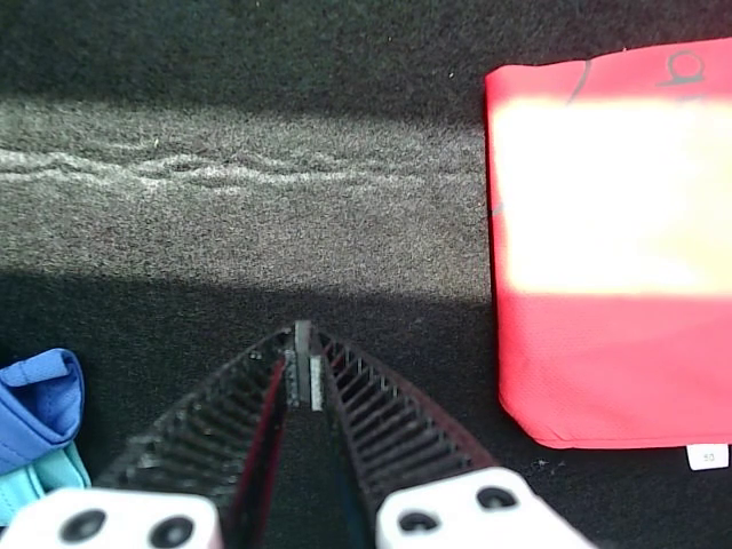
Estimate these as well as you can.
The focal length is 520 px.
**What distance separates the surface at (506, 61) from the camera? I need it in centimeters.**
approx. 18.6 centimeters

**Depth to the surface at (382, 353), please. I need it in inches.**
approx. 8.6 inches

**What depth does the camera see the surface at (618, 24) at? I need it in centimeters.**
approx. 18.2 centimeters

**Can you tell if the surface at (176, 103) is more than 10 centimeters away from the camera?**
yes

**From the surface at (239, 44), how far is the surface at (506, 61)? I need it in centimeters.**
approx. 9.4 centimeters

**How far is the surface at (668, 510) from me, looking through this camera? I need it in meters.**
approx. 0.242 meters

